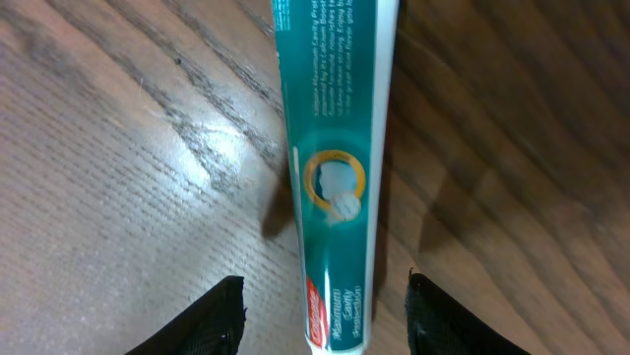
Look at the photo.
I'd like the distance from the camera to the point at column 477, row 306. 11.5 cm
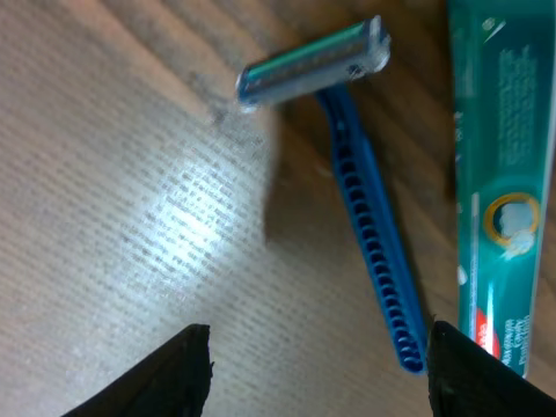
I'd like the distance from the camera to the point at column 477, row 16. 9.0 cm
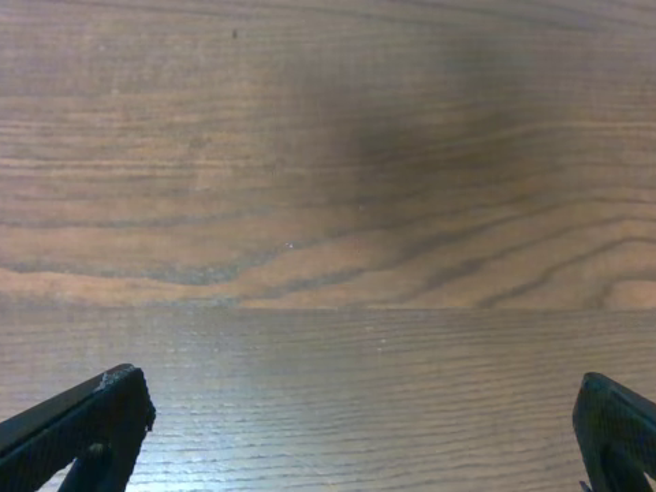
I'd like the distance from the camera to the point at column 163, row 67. 28.9 cm
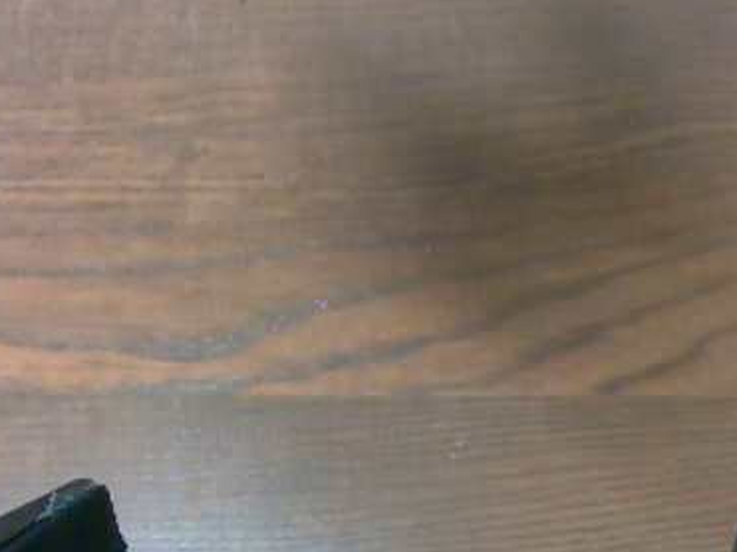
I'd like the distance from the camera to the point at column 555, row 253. 27.2 cm
